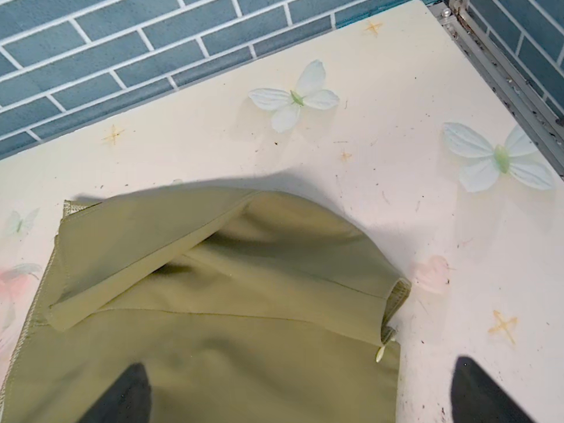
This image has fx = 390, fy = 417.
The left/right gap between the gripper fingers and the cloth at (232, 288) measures 5.6 cm to the left.
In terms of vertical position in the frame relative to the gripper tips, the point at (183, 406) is further down.
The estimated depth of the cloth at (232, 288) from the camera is 37.9 cm.
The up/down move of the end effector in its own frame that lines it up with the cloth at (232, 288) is 19.1 cm down.
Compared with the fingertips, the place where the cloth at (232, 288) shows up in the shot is higher.
